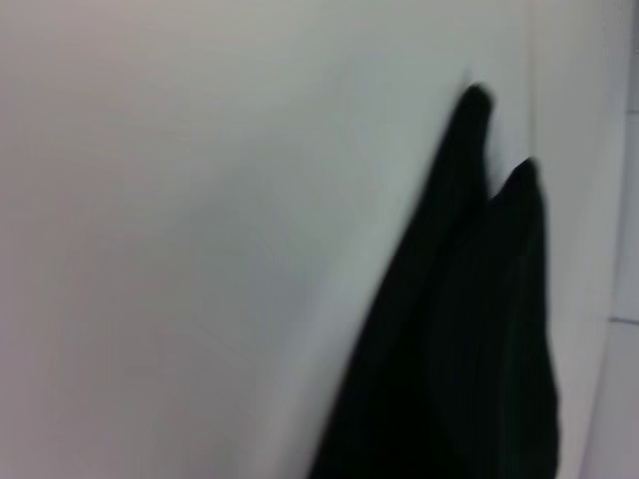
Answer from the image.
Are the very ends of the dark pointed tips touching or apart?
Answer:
Slightly apart
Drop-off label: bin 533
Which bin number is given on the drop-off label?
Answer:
The label gives bin 533.
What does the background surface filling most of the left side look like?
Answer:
A plain, pale surface
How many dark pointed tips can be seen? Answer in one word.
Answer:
Two
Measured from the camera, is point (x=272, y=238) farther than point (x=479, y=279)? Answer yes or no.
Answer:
no
